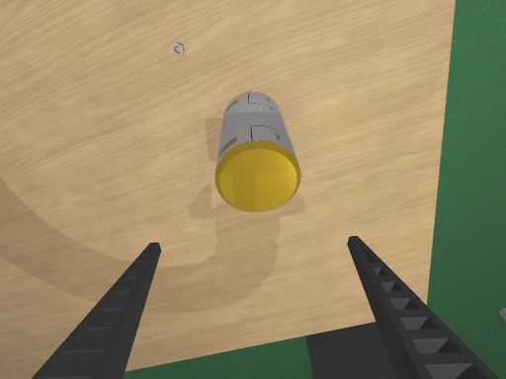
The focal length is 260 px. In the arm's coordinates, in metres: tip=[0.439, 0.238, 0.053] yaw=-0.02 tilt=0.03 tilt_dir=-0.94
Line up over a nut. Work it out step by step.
Nut: pixel (180, 45)
Where the gripper would land: (249, 155)
Offset right in the image ≈ -0.060 m
Offset up in the image ≈ 0.054 m
Image right, in the arm's axes = (cos(yaw), sin(yaw)) = (cos(-0.02), sin(-0.02)) = (1.000, -0.020)
Image up, in the arm's axes = (-sin(yaw), cos(yaw)) = (0.020, 1.000)
Move = offset right × image right + offset up × image up = -0.060 × (1.000, -0.020) + 0.054 × (0.020, 1.000) = (-0.059, 0.055) m
Goal = tip + move = (0.439, 0.238) + (-0.059, 0.055) = (0.380, 0.293) m
Distance to move = √((-0.059)² + 0.055²) = 0.081 m
Lined up to begin with (within 0.02 m)? 0.081 ≥ 0.02, so no
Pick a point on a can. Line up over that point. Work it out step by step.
Can: pixel (256, 156)
Where the gripper would land: (249, 155)
Offset right in the image ≈ 0.005 m
Offset up in the image ≈ -0.001 m
Image right, in the arm's axes = (cos(yaw), sin(yaw)) = (cos(-0.02), sin(-0.02)) = (1.000, -0.020)
Image up, in the arm's axes = (-sin(yaw), cos(yaw)) = (0.020, 1.000)
Move = offset right × image right + offset up × image up = 0.005 × (1.000, -0.020) + (-0.001) × (0.020, 1.000) = (0.005, -0.001) m
Goal = tip + move = (0.439, 0.238) + (0.005, -0.001) = (0.444, 0.237) m
Distance to move = √(0.005² + (-0.001)²) = 0.005 m
Lined up to begin with (within 0.02 m)? 0.005 < 0.02, so yes
